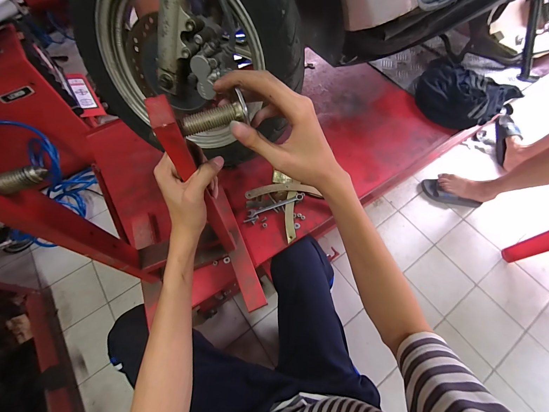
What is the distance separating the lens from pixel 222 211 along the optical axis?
1.865ft

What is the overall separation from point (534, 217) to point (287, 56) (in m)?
1.591

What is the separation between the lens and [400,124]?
0.744 meters

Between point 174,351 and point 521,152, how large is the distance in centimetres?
164.8

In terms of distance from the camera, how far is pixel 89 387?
0.879 meters

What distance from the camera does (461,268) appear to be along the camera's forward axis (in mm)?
1029

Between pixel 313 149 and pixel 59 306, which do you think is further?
pixel 59 306

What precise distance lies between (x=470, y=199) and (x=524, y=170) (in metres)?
0.253

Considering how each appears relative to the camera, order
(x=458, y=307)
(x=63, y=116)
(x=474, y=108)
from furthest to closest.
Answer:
(x=63, y=116) > (x=458, y=307) > (x=474, y=108)

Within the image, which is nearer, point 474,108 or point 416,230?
point 474,108

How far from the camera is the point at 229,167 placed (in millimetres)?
659

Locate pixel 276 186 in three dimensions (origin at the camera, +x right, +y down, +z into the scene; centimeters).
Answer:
(0.4, -4.6, 59.3)

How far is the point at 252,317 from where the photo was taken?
3.106 ft

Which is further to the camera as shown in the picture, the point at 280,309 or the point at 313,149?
the point at 280,309

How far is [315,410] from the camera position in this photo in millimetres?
407

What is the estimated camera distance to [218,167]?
0.957 feet

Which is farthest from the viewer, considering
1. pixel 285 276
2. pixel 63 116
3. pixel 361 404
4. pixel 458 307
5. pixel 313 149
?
pixel 63 116

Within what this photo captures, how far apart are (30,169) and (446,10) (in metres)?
0.699

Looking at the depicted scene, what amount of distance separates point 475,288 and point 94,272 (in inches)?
61.78

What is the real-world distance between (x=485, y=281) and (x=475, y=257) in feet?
0.316

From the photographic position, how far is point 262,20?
1.330 feet

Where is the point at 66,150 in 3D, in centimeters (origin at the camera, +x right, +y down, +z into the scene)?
(-100.4, -26.7, 120.3)

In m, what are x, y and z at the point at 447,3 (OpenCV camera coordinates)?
(0.315, -0.369, 0.454)
